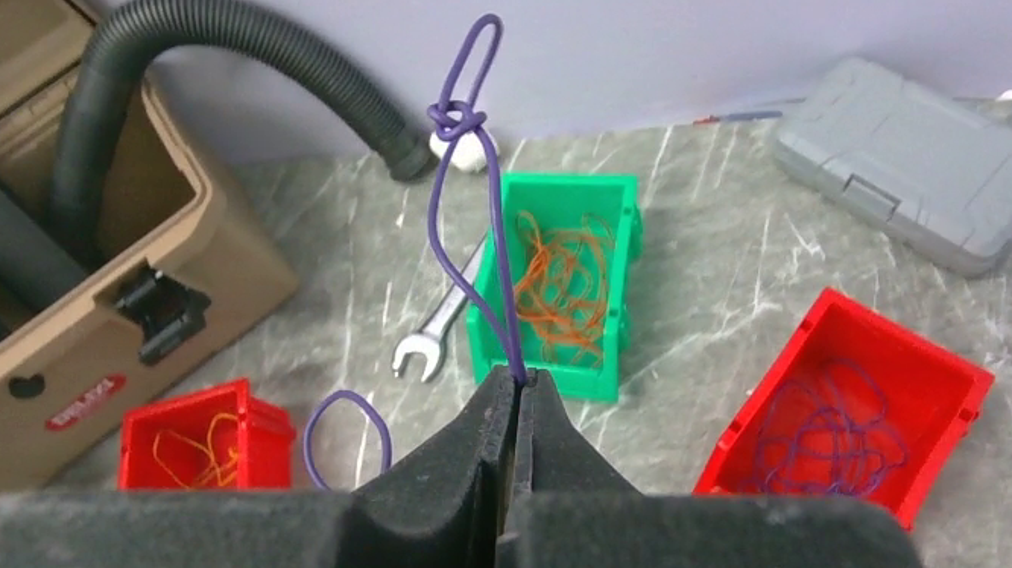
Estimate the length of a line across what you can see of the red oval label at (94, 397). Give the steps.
True span ≈ 8.1 cm
Opposite edges: (51, 430), (124, 375)
Apparent span = √((124 - 51)² + (430 - 375)²) = 91 px
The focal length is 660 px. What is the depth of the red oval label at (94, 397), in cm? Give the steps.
Distance from the camera = focal length × true span / apparent span = 660 × 8.1 / 91 = 58.7 cm
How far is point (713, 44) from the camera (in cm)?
57.0
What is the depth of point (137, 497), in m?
0.033
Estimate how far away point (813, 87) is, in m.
0.607
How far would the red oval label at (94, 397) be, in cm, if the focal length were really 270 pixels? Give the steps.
Distance from the camera = focal length × true span / apparent span = 270 × 8.1 / 91 = 24.0 cm
